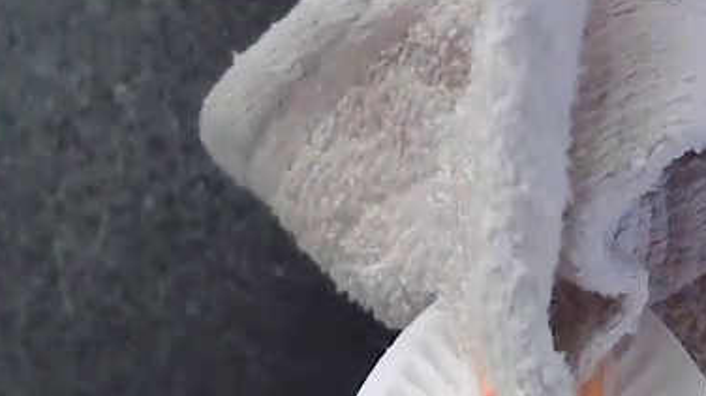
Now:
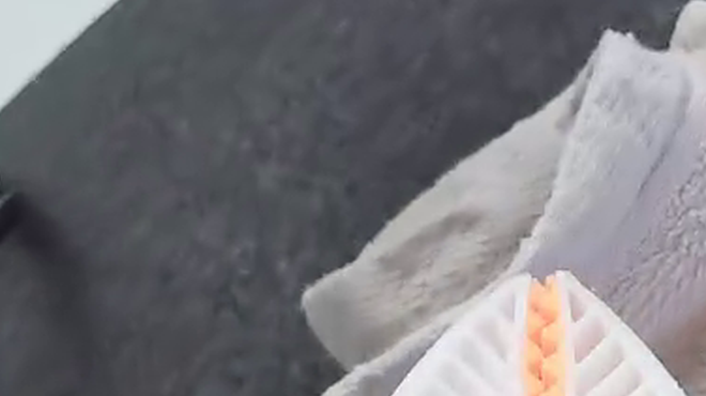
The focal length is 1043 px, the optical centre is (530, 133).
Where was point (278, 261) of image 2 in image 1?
[117, 86]
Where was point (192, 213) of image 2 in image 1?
[26, 46]
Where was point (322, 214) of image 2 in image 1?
[156, 31]
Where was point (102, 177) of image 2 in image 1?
out of view
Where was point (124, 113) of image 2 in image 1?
out of view
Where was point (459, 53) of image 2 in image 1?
out of view
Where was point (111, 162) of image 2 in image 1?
out of view
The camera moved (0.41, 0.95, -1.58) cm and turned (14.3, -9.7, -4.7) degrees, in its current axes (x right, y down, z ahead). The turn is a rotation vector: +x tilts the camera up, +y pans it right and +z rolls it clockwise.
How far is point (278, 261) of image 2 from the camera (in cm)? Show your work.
Same point in image 1: (117, 86)
Lens distortion: too large to triangulate
Estimated depth ~ 26.8 cm
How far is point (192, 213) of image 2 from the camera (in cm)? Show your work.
Same point in image 1: (26, 46)
Lens distortion: too large to triangulate
Estimated depth ~ 29.7 cm
